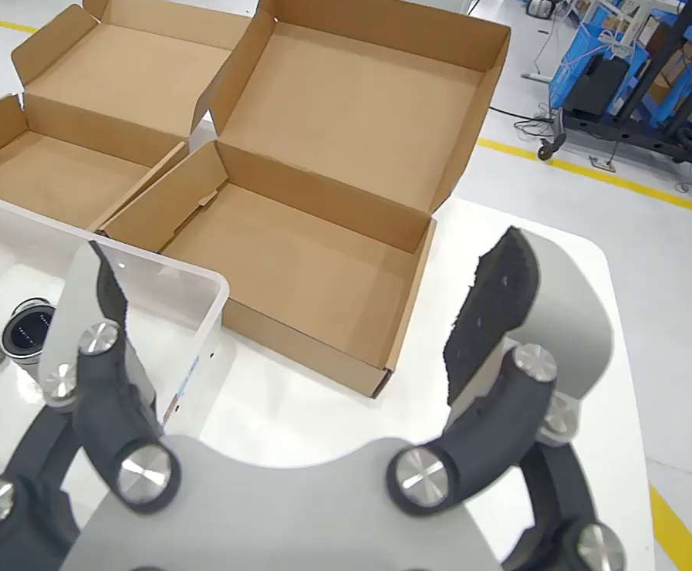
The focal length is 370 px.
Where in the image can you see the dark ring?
(26,327)

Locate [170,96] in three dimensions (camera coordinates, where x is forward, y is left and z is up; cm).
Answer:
(48.5, 26.4, 27.9)

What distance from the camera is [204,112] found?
448 mm

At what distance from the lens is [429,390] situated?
40.4 cm

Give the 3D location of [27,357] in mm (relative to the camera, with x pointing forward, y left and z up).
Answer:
(278, 260, -62)

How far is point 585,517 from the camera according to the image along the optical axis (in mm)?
78

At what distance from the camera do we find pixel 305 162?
45.1 cm

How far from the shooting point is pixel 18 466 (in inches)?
2.74

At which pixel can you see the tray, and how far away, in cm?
(190,285), 33.1 cm

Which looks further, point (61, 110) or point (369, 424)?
point (61, 110)

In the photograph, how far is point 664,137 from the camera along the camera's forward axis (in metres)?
1.858

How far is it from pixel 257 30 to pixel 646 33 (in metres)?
2.354

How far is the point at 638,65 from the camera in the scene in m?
1.830

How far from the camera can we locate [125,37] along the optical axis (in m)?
0.524

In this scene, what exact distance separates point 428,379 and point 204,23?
2.053 ft

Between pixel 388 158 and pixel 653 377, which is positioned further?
pixel 653 377

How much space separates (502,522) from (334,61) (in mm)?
525

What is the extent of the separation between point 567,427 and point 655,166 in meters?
2.509
